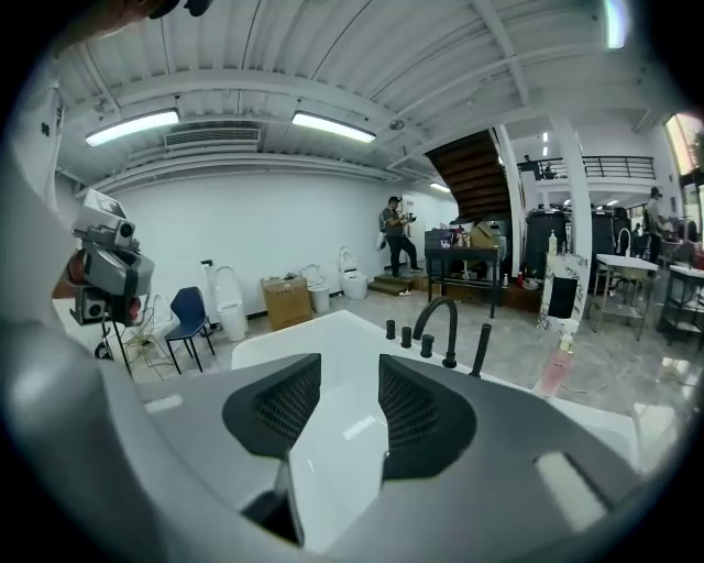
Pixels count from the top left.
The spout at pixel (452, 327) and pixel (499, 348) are 1.38 meters apart.
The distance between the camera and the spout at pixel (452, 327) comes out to 0.49 meters.
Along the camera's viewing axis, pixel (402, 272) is 3.75 meters out.
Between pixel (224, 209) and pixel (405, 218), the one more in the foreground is pixel (224, 209).
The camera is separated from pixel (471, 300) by 2.29 meters.
